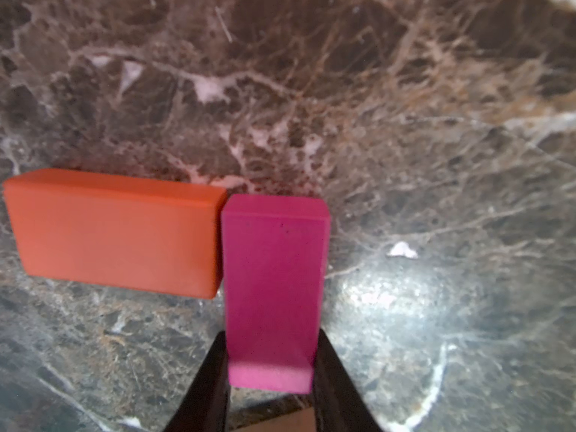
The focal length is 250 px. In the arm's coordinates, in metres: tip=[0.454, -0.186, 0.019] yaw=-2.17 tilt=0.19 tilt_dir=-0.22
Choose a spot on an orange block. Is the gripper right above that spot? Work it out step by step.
Orange block: at (114, 230)
Going straight down, the gripper lands at: (270, 342)
Error right in the image ≈ -0.043 m
Error up in the image ≈ 0.048 m
Image right, in the arm's axes = (cos(yaw), sin(yaw)) = (cos(-2.17), sin(-2.17)) = (-0.564, -0.826)
Image up, in the arm's axes = (-sin(yaw), cos(yaw)) = (0.826, -0.564)
Move = error right * image right + error up * image up = -0.043 * (-0.564, -0.826) + 0.048 * (0.826, -0.564) = (0.064, 0.008) m
New position = tip + move = (0.454, -0.186) + (0.064, 0.008) = (0.518, -0.178) m
Distance to move = sqrt(0.064^2 + 0.008^2) = 0.064 m
Lined up (within 0.02 m)? 0.064 >= 0.02, so no
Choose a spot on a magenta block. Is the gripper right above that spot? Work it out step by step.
Magenta block: at (274, 277)
Going straight down, the gripper lands at: (270, 342)
Error right in the image ≈ 0.002 m
Error up in the image ≈ 0.036 m
Image right, in the arm's axes = (cos(yaw), sin(yaw)) = (cos(-2.17), sin(-2.17)) = (-0.564, -0.826)
Image up, in the arm's axes = (-sin(yaw), cos(yaw)) = (0.826, -0.564)
Move = error right * image right + error up * image up = 0.002 * (-0.564, -0.826) + 0.036 * (0.826, -0.564) = (0.029, -0.022) m
New position = tip + move = (0.454, -0.186) + (0.029, -0.022) = (0.483, -0.208) m
Distance to move = sqrt(0.029^2 + (-0.022)^2) = 0.036 m
Lined up (within 0.02 m)? 0.036 >= 0.02, so no
